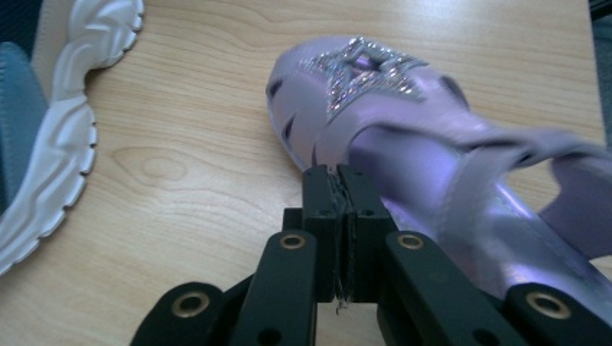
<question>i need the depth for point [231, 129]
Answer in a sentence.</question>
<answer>In this image, the depth of point [231, 129] is roughly 0.168 meters.</answer>
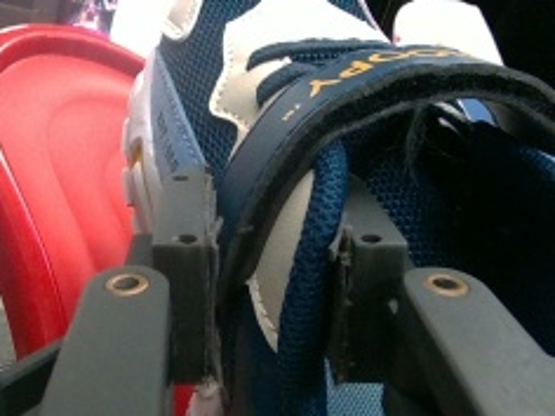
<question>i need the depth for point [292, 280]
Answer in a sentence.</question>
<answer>In this image, the depth of point [292, 280] is roughly 0.088 meters.</answer>
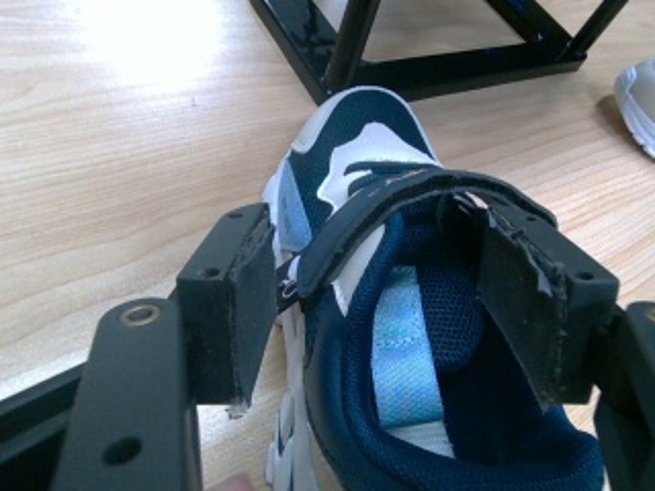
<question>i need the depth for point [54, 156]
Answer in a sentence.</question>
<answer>In this image, the depth of point [54, 156] is roughly 0.213 meters.</answer>
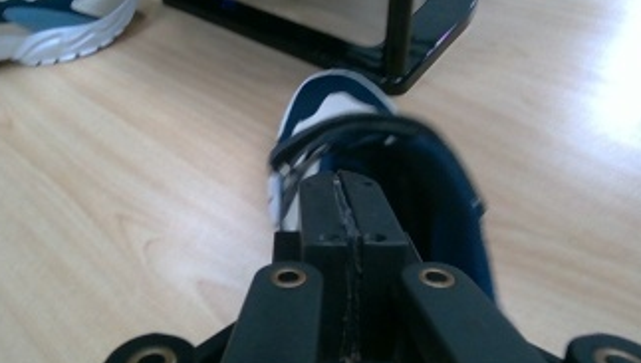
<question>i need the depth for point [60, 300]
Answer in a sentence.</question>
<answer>In this image, the depth of point [60, 300] is roughly 0.224 meters.</answer>
